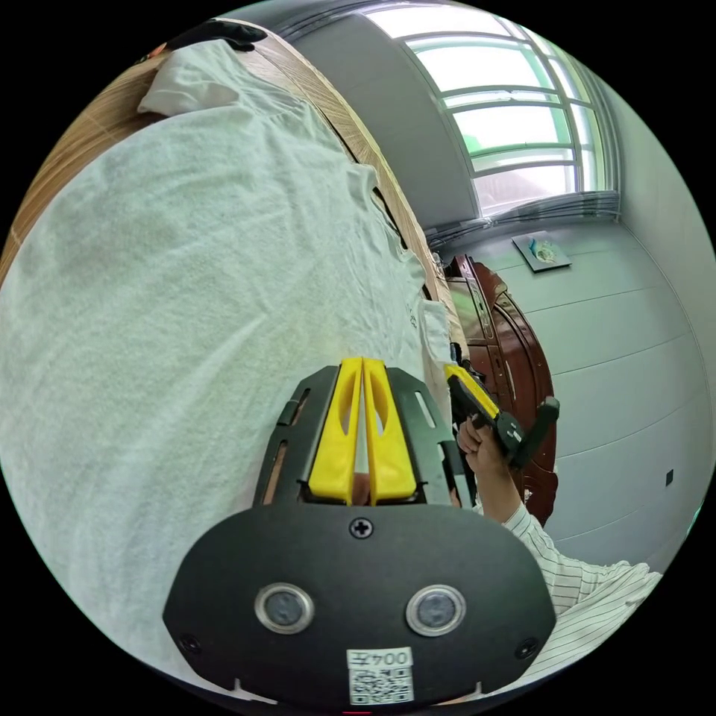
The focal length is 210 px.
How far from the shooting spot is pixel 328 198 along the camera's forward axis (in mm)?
268

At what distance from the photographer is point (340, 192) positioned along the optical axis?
30.6cm

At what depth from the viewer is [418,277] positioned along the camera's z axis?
0.691 metres

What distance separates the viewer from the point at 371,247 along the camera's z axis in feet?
1.251

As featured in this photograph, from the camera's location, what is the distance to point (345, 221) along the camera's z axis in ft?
1.000

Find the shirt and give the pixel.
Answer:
[187,261]
